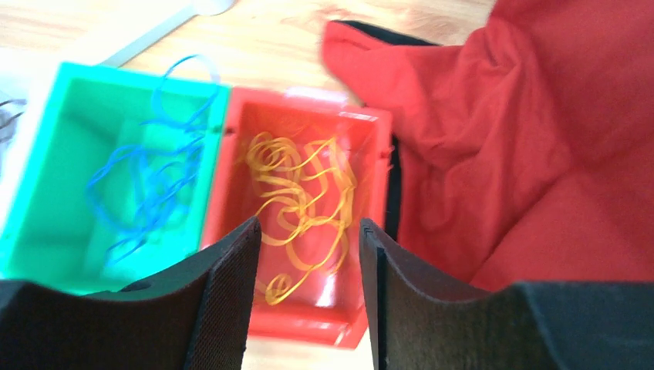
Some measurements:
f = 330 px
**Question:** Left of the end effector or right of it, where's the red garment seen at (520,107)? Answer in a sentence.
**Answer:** Compared with the jaws, the red garment seen at (520,107) is off to the right.

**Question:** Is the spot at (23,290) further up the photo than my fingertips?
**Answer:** No.

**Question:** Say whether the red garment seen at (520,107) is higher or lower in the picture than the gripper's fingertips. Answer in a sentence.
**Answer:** The red garment seen at (520,107) is higher in the picture.

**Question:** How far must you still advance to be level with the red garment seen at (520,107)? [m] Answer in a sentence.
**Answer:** Along the gripper's pointing direction, the red garment seen at (520,107) lies ahead of the fingertips by 0.156 m.

